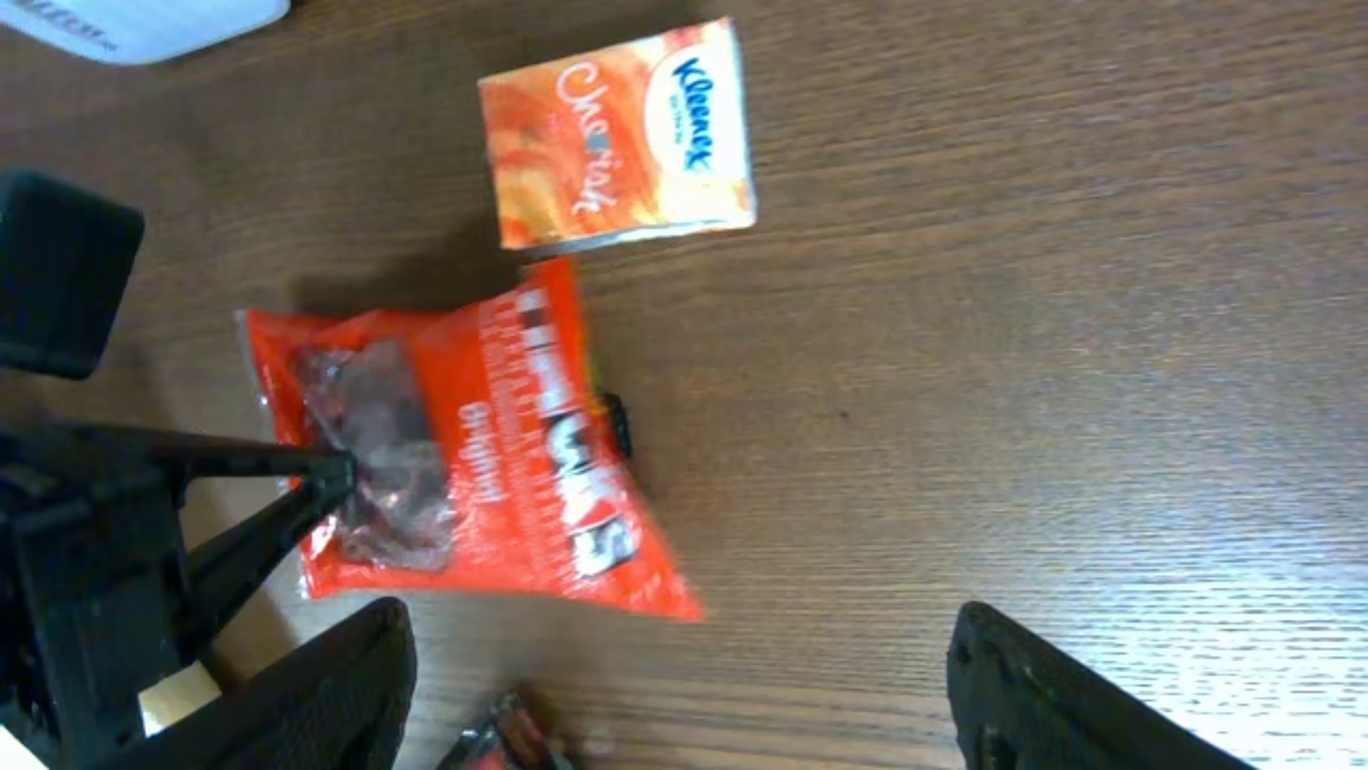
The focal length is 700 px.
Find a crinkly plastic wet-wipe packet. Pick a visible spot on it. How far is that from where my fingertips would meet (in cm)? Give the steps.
Where the fingertips would meet: at (676, 638), depth ≈ 9.5 cm
Crinkly plastic wet-wipe packet: at (614, 120), depth ≈ 19.2 cm
Ahead = object depth - fingertip depth = 19.2 - 9.5 = 9.7 cm
Right of the fingertips ≈ -1.7 cm
Down from the fingertips ≈ -10.7 cm
Distance = √(ahead² + right² + down²) = √(9.7² + (-1.7)² + (-10.7)²) = 14.5 cm
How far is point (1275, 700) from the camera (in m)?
0.204
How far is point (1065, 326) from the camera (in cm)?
20.0
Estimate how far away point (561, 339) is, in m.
0.197
